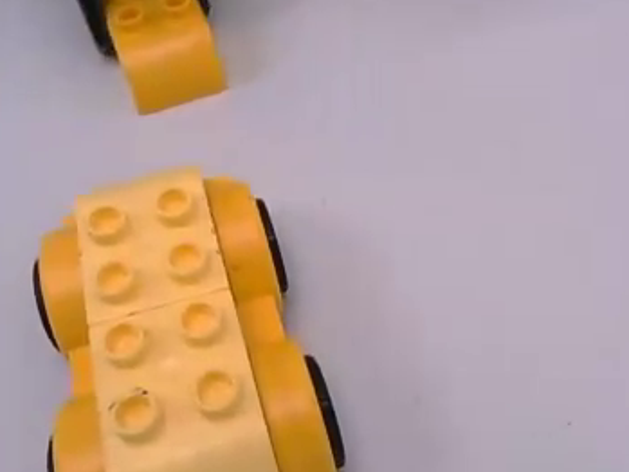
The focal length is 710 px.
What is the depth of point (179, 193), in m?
0.170
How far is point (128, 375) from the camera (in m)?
0.146
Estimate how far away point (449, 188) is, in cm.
21.8
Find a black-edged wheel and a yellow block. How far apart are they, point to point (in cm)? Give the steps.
Black-edged wheel: at (310, 361), depth ≈ 16.1 cm
Yellow block: at (157, 24), depth ≈ 23.8 cm
Offset in the image plane ≈ 10.9 cm
Depth offset = 23.8 − 16.1 = 7.7 cm
Total distance = √(offset in the image plane² + depth offset²) = √(10.9² + 7.7²) = 13.3 cm
